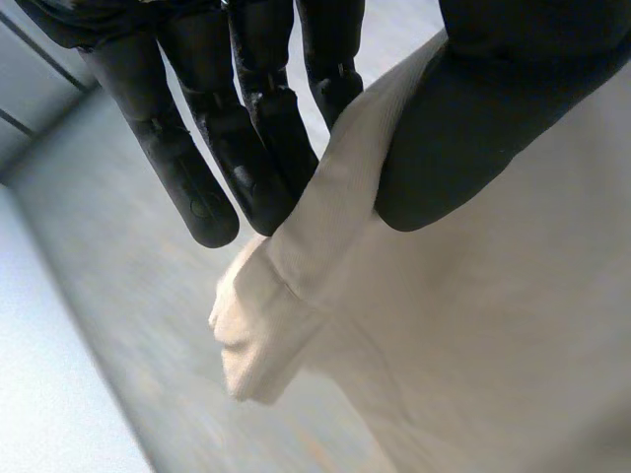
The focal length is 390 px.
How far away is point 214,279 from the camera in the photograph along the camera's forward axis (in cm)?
75.0

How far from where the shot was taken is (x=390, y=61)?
0.852 meters

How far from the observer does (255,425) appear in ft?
1.992

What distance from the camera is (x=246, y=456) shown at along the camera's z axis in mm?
598

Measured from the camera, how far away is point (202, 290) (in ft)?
2.454

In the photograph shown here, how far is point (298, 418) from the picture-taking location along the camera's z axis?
1.925 feet

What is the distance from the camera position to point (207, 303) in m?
0.734

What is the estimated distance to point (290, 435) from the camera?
0.580 meters
